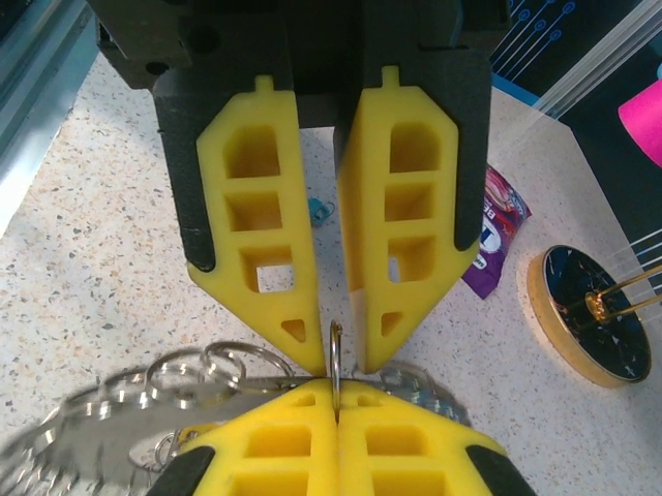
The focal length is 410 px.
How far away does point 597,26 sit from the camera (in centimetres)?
66.2

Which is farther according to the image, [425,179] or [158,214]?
[158,214]

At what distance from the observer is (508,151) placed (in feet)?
1.854

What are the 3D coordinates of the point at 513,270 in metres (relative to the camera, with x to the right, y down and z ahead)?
(0.189, 0.019, 0.421)

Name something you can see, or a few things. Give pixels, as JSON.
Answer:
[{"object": "keyring", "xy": [335, 357]}]

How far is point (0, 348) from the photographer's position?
19.1cm

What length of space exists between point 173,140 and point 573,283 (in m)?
0.450

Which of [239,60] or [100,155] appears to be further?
[100,155]

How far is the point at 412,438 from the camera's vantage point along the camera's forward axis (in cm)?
7.1

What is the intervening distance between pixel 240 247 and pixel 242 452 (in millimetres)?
38

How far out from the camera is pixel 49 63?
0.302 m

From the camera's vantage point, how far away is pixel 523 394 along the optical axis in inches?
13.24

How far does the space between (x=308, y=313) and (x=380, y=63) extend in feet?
0.175

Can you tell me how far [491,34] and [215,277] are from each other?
0.304ft

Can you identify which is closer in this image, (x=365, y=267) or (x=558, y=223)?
(x=365, y=267)

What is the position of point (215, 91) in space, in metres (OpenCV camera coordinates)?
(-0.023, -0.031, 0.078)

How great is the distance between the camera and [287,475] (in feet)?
0.192

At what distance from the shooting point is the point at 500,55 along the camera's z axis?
0.702m
